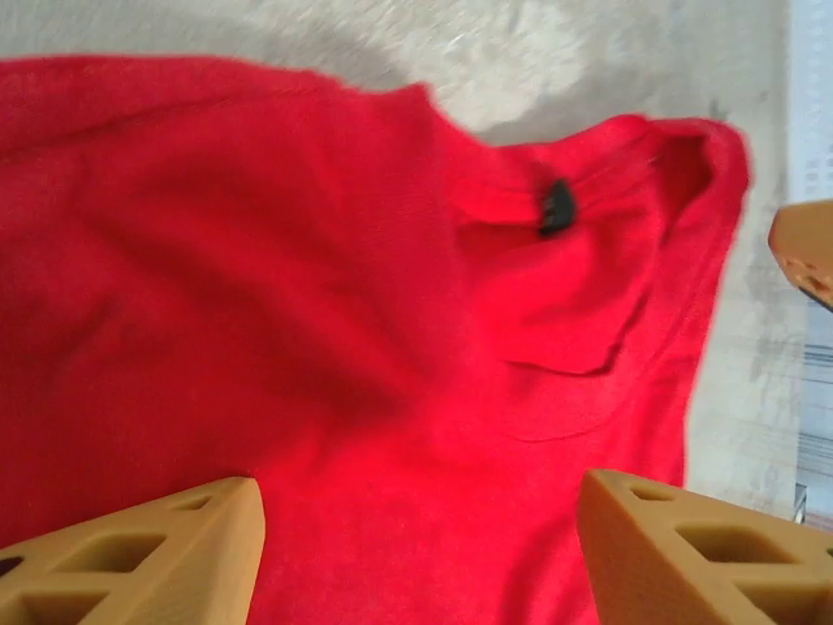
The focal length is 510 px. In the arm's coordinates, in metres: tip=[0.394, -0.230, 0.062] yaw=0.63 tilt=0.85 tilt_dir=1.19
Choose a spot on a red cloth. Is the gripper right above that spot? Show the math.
Red cloth: pixel (273, 276)
Where the gripper would land: (341, 462)
Error right in the image ≈ -0.015 m
Error up in the image ≈ 0.041 m
Image right, in the arm's axes = (cos(yaw), sin(yaw)) = (cos(0.63), sin(0.63)) = (0.808, 0.589)
Image up, in the arm's axes = (-sin(yaw), cos(yaw)) = (-0.589, 0.808)
Move = error right × image right + error up × image up = -0.015 × (0.808, 0.589) + 0.041 × (-0.589, 0.808) = (-0.036, 0.024) m
New position = tip + move = (0.394, -0.230) + (-0.036, 0.024) = (0.358, -0.206) m
Distance to move = √((-0.036)² + 0.024²) = 0.043 m
Lined up (within 0.02 m)? 0.043 ≥ 0.02, so no
